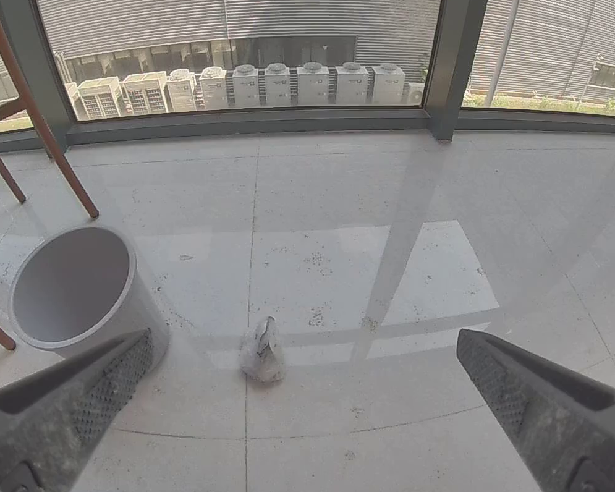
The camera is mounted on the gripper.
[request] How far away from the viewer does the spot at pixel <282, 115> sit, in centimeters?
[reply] About 102.1 cm from the camera.
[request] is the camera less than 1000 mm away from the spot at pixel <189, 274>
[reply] Yes.
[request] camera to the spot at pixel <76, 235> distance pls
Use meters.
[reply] I'd say 0.489 m.
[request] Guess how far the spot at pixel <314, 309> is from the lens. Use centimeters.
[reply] Estimated at 66.2 cm.
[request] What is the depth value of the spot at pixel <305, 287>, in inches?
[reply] Estimated at 27.2 in.
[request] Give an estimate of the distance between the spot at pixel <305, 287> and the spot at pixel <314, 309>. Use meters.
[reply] It's about 0.055 m.
